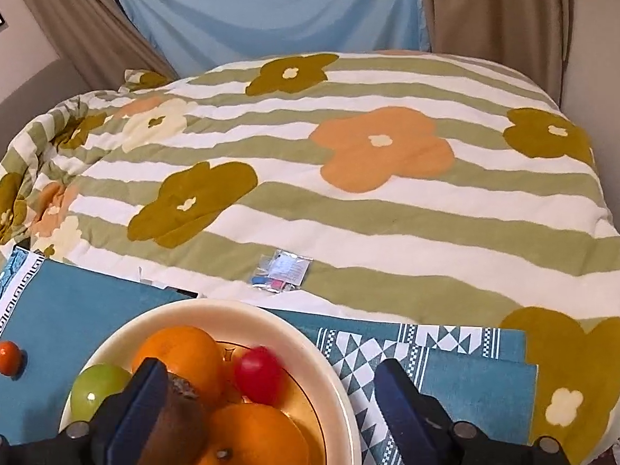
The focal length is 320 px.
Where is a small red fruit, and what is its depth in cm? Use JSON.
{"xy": [260, 375], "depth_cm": 17.5}
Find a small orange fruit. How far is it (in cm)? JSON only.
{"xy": [8, 357], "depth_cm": 25.5}
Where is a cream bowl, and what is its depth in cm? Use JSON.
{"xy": [342, 425], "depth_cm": 14.0}
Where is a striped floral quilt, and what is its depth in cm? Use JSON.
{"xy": [321, 193], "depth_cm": 54.1}
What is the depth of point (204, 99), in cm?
90.8
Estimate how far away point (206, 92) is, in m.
0.926
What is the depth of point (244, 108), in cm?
80.0
